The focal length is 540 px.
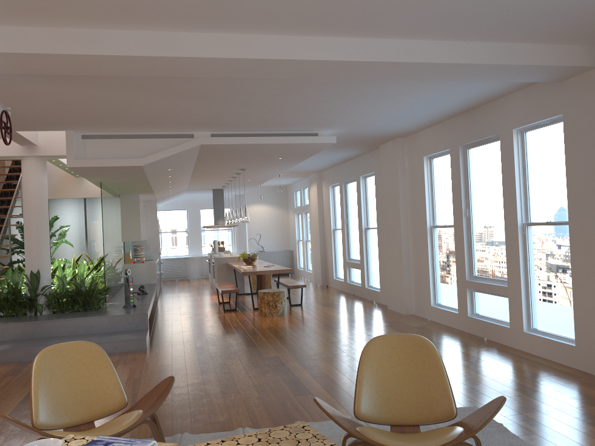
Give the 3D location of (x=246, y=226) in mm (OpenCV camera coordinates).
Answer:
(-1568, 121, 16534)

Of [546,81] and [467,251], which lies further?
[467,251]

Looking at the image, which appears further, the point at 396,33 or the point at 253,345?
the point at 253,345

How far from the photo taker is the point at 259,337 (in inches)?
276

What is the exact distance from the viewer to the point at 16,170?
1041 cm

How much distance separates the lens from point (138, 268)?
37.0ft

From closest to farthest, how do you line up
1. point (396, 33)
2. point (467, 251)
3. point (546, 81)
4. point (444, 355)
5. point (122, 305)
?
point (396, 33)
point (546, 81)
point (444, 355)
point (467, 251)
point (122, 305)

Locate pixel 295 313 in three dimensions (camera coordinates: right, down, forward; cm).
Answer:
(-3, 149, 883)

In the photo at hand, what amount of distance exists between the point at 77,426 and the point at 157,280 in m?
8.62

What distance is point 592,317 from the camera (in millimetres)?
4711

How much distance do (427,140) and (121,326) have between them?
487 centimetres

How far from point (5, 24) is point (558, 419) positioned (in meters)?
4.53

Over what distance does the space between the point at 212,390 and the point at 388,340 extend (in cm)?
215

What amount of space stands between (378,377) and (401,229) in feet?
17.4

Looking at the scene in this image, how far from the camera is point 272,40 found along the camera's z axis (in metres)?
3.86

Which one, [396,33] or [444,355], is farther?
[444,355]

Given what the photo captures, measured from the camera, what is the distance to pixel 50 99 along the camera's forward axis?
4.96 metres

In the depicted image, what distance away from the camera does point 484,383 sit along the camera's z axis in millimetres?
4622

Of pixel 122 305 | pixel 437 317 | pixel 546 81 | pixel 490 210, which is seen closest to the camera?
pixel 546 81

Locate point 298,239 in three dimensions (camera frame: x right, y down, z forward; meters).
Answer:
(0.04, 0.47, 15.80)

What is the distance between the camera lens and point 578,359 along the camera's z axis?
4903mm

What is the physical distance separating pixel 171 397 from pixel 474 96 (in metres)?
4.25

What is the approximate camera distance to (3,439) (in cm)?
381
